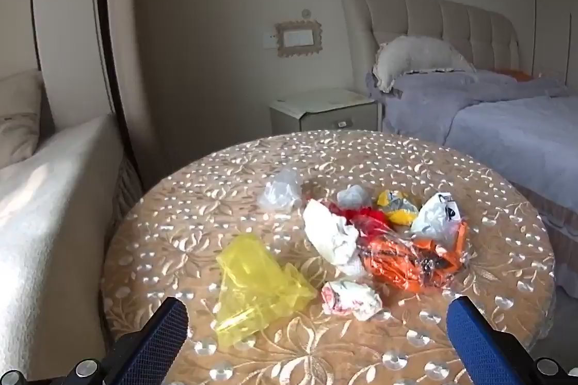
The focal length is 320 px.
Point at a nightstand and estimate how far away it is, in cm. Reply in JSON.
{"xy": [322, 113], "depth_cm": 142.4}
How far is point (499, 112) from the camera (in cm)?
116.1
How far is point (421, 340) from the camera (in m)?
0.304
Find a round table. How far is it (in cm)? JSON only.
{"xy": [262, 366], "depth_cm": 29.1}
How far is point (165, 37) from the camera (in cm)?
119.0
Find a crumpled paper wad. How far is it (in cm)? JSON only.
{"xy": [349, 300], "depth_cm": 32.0}
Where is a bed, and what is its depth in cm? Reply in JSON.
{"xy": [572, 159], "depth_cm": 80.4}
